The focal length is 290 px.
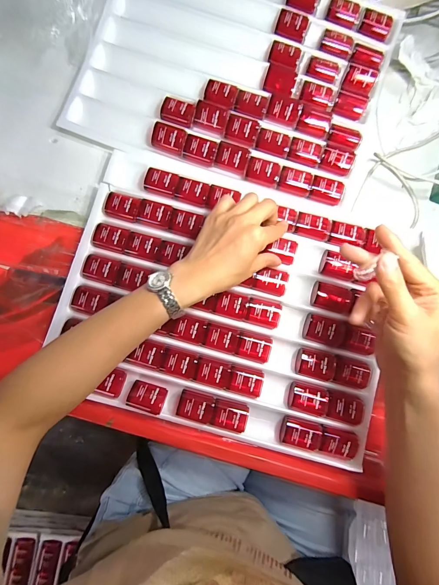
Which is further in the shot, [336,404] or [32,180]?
[32,180]

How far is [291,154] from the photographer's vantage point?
37.1 centimetres

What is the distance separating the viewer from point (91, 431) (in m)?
0.760

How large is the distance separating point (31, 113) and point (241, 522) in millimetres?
578

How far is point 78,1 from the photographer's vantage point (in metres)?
0.325

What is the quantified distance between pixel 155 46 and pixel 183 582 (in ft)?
2.002

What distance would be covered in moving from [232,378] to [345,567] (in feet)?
0.925

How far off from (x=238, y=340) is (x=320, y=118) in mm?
308

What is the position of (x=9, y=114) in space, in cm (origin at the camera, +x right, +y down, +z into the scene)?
(-26.3, -22.3, 35.7)

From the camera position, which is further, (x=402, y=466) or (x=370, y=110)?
(x=370, y=110)

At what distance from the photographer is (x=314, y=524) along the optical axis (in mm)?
389

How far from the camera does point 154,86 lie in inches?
16.14

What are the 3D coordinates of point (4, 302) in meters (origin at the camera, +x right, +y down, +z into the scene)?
(-0.273, 0.012, 0.362)

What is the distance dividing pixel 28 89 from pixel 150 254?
277 mm

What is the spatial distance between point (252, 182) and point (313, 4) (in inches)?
10.56

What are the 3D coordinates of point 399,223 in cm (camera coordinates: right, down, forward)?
(24.2, -9.3, 38.4)

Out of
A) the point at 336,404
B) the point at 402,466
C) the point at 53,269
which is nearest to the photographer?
the point at 402,466

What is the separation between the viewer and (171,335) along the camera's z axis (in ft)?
1.109

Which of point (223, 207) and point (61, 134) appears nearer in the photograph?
point (223, 207)

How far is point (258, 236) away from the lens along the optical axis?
284 mm

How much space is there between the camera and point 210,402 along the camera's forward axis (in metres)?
0.330

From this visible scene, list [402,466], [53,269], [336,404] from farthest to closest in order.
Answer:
[53,269]
[336,404]
[402,466]

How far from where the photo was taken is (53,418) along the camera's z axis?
10.04 inches
